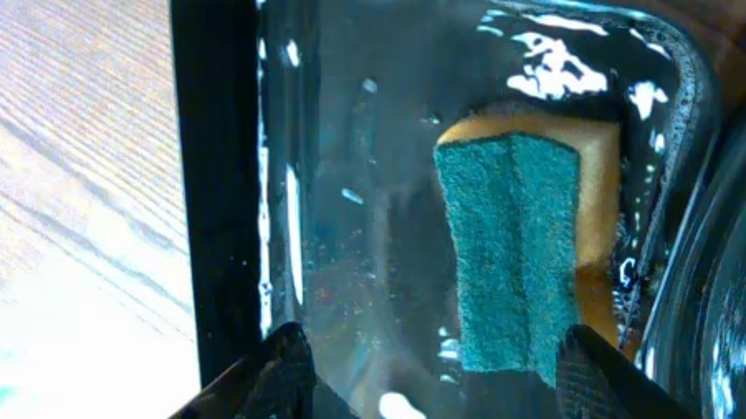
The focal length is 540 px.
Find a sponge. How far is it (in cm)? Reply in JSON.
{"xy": [526, 164], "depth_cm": 16.0}
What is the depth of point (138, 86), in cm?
29.1
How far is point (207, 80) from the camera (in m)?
0.217
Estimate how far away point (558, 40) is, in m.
0.173
